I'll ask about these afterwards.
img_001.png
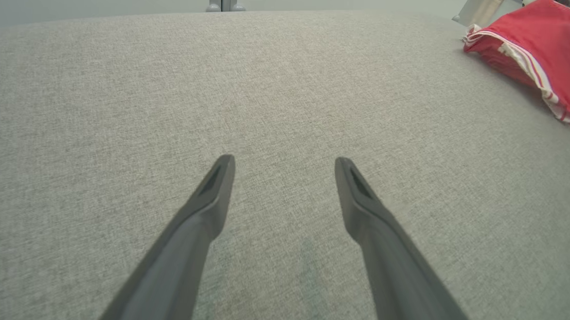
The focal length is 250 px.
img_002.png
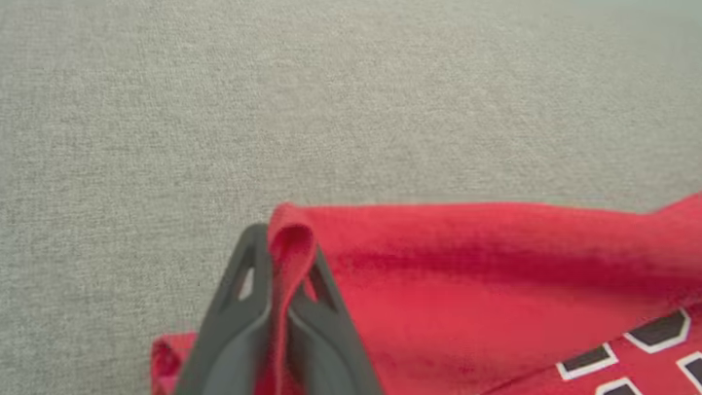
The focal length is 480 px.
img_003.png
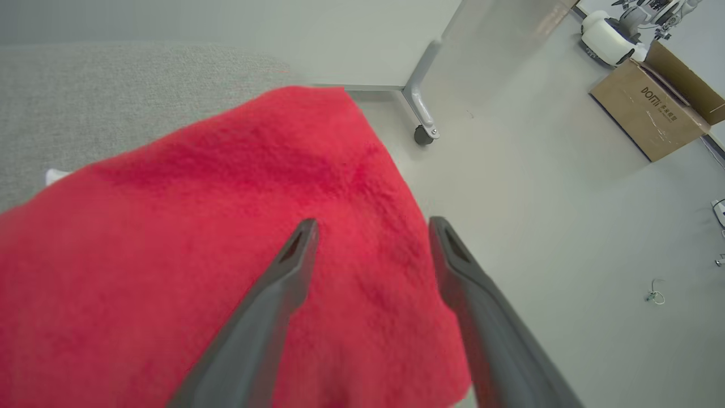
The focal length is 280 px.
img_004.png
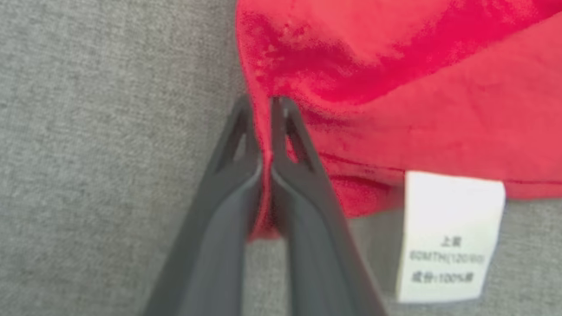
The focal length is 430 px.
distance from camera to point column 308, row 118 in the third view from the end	9.2 inches.
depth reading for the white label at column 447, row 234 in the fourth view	4.5 inches.
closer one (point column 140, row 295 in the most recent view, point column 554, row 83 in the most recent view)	Point column 140, row 295 in the most recent view.
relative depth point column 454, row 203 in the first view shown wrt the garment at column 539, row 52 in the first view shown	-5.8 inches.
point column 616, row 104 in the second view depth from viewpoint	13.3 inches.
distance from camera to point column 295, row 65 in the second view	10.3 inches.
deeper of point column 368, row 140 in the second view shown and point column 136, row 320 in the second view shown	Point column 368, row 140 in the second view shown.
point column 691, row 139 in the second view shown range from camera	13.4 inches.
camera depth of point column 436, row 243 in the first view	6.6 inches.
